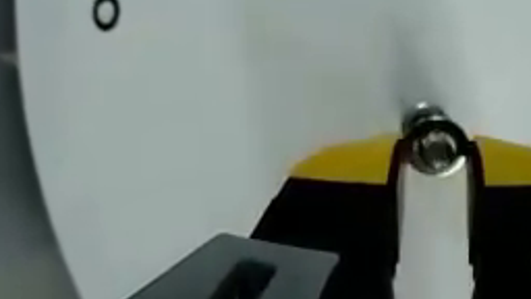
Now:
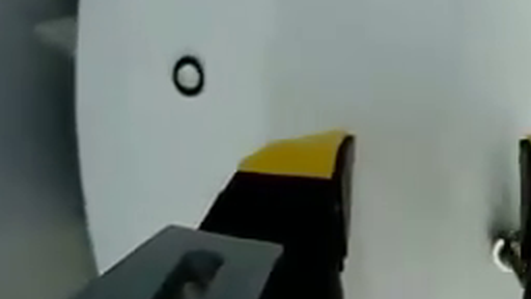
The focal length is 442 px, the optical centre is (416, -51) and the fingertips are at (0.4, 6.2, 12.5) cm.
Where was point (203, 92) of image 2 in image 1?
[119, 23]
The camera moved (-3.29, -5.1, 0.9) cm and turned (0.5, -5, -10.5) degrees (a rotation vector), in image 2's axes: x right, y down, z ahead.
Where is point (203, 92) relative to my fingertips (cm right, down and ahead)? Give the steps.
In image 1: (119, 23)
Lens distortion: too large to triangulate
Depth by eye ≈ 17.4 cm
Right of the camera ≈ -9.5 cm
Down from the camera ≈ 6.4 cm
Offset = (right, down, depth) − fingertips = (-9.5, 6.4, 17.4) − (0.4, 6.2, 12.5) = (-9.9, 0.2, 4.9) cm
Between the fingers? no
